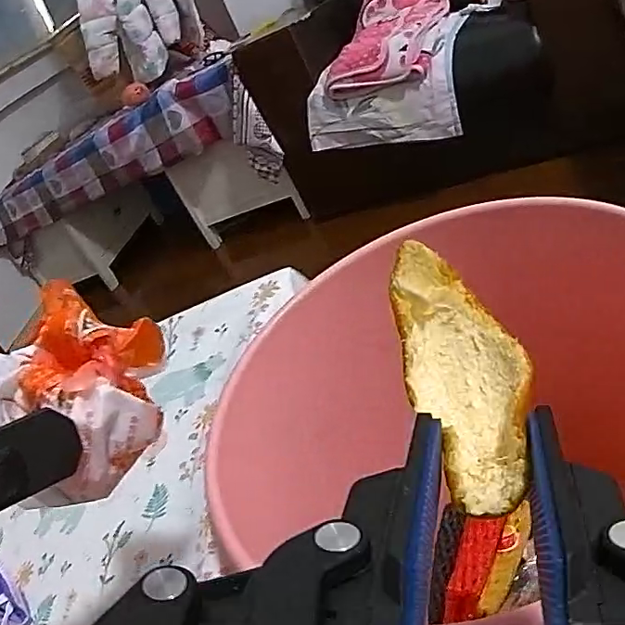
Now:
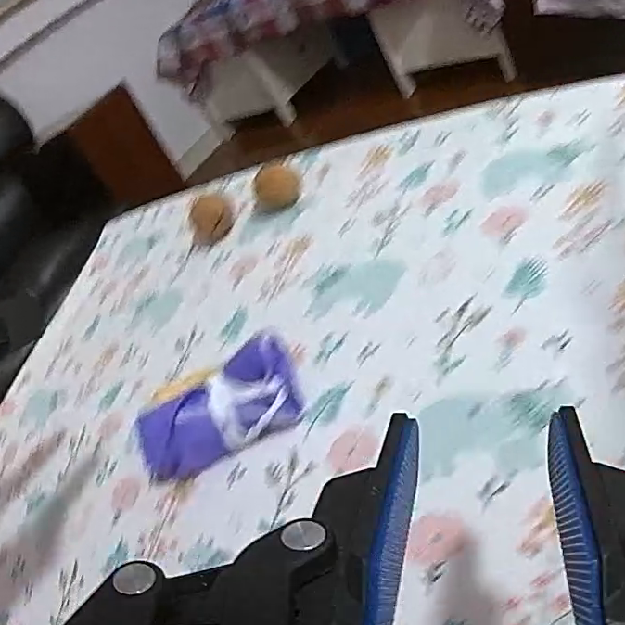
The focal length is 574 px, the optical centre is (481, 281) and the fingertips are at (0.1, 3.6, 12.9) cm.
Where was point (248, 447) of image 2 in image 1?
out of view
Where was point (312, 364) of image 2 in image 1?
[35, 579]
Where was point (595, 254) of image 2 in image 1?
[201, 476]
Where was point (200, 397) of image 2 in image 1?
out of view
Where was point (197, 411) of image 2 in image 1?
out of view
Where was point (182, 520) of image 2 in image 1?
out of view
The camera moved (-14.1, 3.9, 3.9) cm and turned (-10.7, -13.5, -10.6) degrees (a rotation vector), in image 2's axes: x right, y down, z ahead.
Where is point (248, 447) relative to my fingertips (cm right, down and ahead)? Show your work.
Same point in image 1: out of view, so can't triangulate
Estimated depth ≈ 24.3 cm
Right of the camera ≈ -10.8 cm
Down from the camera ≈ 7.7 cm
From the fingertips = (right, down, depth) − fingertips = (-10.8, 7.7, 24.3) − (0.1, 3.6, 12.9) = (-10.9, 4.1, 11.4) cm
Between the fingers? no
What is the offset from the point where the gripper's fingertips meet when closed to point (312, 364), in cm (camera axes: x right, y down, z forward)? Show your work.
Same point in image 1: (35, 579)
Lens distortion: too large to triangulate
Estimated depth ≈ 27.0 cm
Right of the camera ≈ -8.3 cm
Down from the camera ≈ 4.1 cm
From the fingertips = (right, down, depth) − fingertips = (-8.3, 4.1, 27.0) − (0.1, 3.6, 12.9) = (-8.4, 0.5, 14.1) cm
Between the fingers? no
